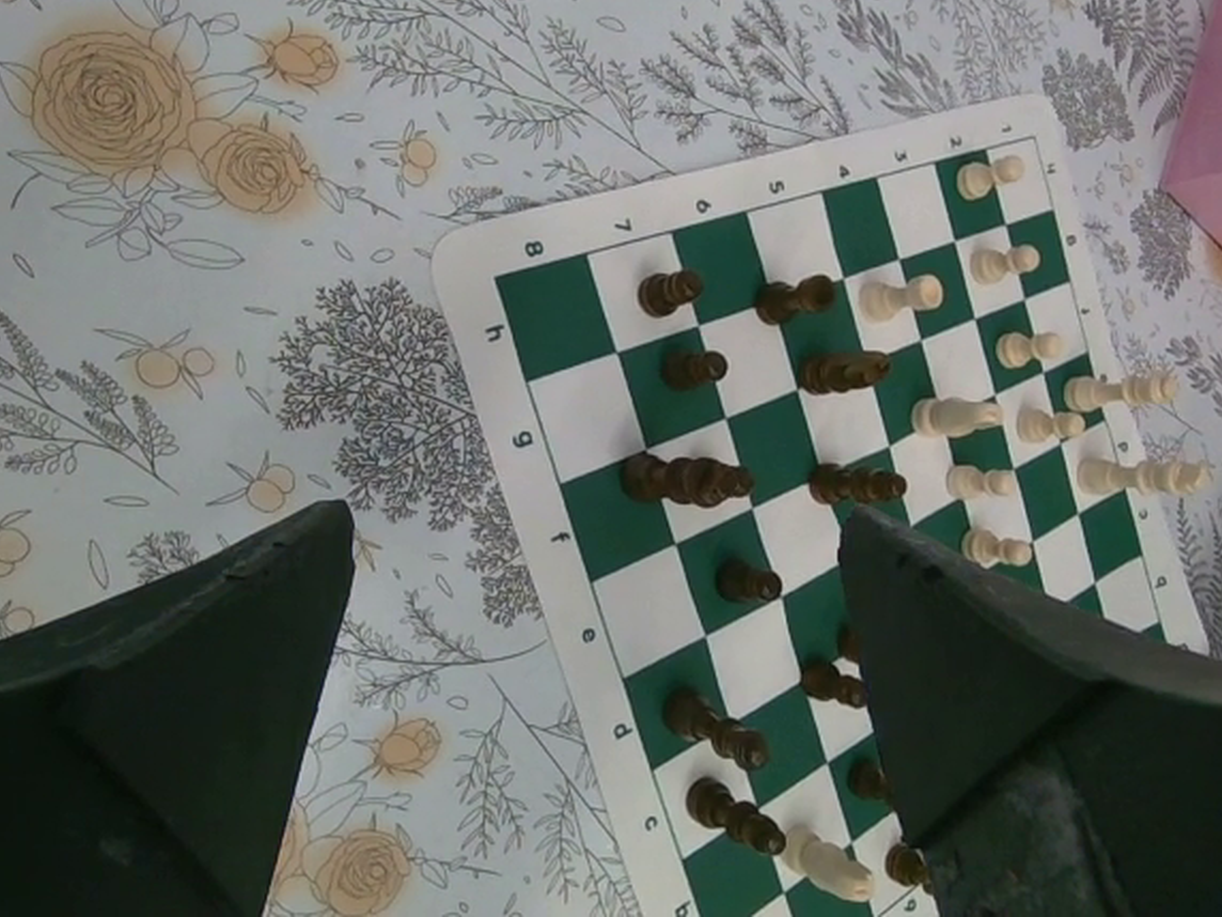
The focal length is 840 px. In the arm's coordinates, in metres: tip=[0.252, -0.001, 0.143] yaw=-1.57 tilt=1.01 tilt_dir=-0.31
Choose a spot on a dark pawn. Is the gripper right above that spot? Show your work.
Dark pawn: pixel (714, 809)
Going straight down, the gripper lands at: (411, 496)
Gap right in the picture ≈ 0.111 m
Gap up in the picture ≈ -0.114 m
Picture right, in the arm's axes = (cos(yaw), sin(yaw)) = (cos(-1.57), sin(-1.57)) = (0.001, -1.000)
Picture up, in the arm's axes = (-sin(yaw), cos(yaw)) = (1.000, 0.001)
Move = gap right × picture right + gap up × picture up = 0.111 × (0.001, -1.000) + (-0.114) × (1.000, 0.001) = (-0.114, -0.111) m
Goal = tip + move = (0.252, -0.001) + (-0.114, -0.111) = (0.138, -0.112) m
Distance to move = √((-0.114)² + (-0.111)²) = 0.159 m
Lined up (within 0.02 m)? 0.159 ≥ 0.02, so no
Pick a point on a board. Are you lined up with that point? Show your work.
Board: pixel (558, 345)
Going straight down, the gripper lands at: (411, 496)
Gap right in the picture ≈ 0.050 m
Gap up in the picture ≈ 0.053 m
Picture right, in the arm's axes = (cos(yaw), sin(yaw)) = (cos(-1.57), sin(-1.57)) = (0.001, -1.000)
Picture up, in the arm's axes = (-sin(yaw), cos(yaw)) = (1.000, 0.001)
Move = gap right × picture right + gap up × picture up = 0.050 × (0.001, -1.000) + 0.053 × (1.000, 0.001) = (0.053, -0.050) m
Goal = tip + move = (0.252, -0.001) + (0.053, -0.050) = (0.305, -0.051) m
Distance to move = √(0.053² + (-0.050)²) = 0.073 m
Lined up (within 0.02 m)? 0.073 ≥ 0.02, so no
